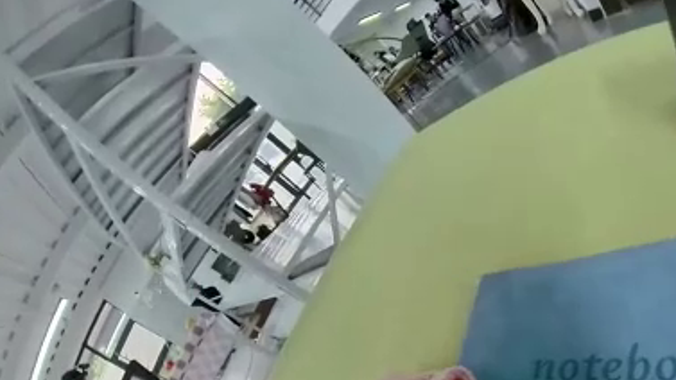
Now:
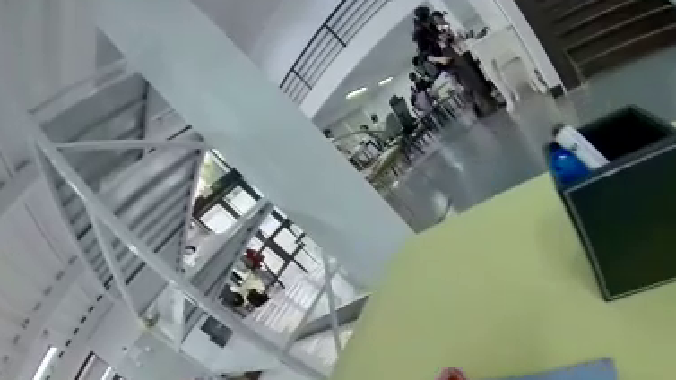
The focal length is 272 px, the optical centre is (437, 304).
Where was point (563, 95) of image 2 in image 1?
[603, 20]
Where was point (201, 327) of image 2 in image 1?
[211, 265]
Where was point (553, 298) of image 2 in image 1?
[650, 150]
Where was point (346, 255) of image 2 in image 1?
[353, 170]
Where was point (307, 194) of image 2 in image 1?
[308, 100]
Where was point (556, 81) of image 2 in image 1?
[595, 4]
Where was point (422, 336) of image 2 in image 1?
[436, 221]
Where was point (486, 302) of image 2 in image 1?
[537, 165]
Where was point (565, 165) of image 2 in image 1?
moved
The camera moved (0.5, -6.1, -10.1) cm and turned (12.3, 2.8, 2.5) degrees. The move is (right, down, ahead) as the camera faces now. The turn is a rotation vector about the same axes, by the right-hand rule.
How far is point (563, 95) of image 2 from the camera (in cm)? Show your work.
In image 1: (603, 20)
Lens distortion: too large to triangulate
Estimated depth ~ 172.2 cm
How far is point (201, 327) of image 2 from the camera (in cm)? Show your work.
In image 1: (211, 265)
Lens distortion: too large to triangulate
Estimated depth ~ 388.1 cm
